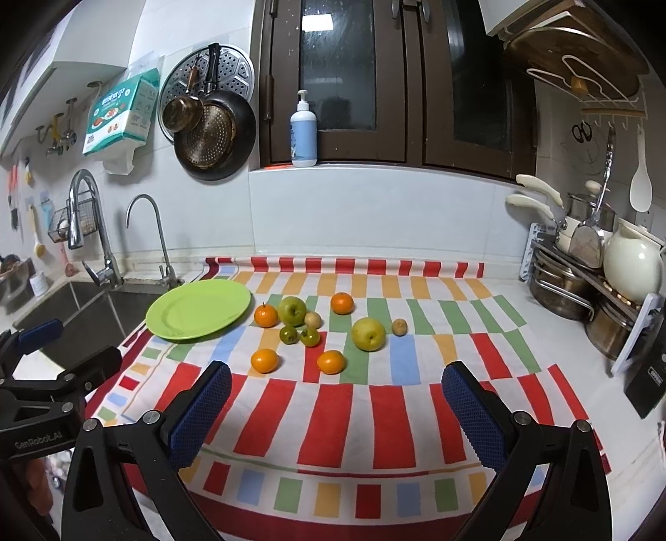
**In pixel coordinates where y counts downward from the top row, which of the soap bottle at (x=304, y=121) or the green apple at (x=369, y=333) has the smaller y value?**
the soap bottle

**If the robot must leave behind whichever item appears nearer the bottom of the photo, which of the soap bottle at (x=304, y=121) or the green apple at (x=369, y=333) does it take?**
the soap bottle

